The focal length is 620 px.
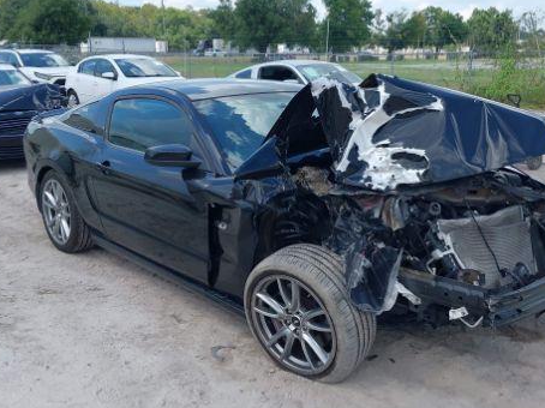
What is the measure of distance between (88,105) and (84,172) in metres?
0.73

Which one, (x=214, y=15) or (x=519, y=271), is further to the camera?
(x=214, y=15)

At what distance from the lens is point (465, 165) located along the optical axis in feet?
11.1

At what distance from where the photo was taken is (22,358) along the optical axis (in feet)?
12.7

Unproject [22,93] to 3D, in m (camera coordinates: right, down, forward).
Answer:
(-3.68, -1.63, 9.21)

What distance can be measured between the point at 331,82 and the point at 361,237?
949 mm

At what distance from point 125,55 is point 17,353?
12.9 m

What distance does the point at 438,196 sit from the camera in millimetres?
3623

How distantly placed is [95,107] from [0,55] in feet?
57.1

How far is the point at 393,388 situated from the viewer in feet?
11.3

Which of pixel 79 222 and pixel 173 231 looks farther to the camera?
pixel 79 222

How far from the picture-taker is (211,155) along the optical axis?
4.00 m

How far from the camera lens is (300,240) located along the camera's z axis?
12.5 feet

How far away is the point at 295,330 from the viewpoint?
355 cm

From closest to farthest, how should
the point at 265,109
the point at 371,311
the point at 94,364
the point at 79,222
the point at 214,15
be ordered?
the point at 371,311 < the point at 94,364 < the point at 265,109 < the point at 79,222 < the point at 214,15

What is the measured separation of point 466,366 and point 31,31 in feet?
165

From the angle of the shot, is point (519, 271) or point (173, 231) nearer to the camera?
point (519, 271)

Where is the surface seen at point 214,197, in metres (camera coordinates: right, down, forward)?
(-0.36, -0.04, 3.85)

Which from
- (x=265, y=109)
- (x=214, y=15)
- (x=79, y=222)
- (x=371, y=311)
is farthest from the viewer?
(x=214, y=15)

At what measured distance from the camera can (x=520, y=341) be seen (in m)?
3.92

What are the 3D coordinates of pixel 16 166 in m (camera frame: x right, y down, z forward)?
(-3.98, -0.59, 9.73)

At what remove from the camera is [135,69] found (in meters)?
14.9

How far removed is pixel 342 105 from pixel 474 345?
1.75 m
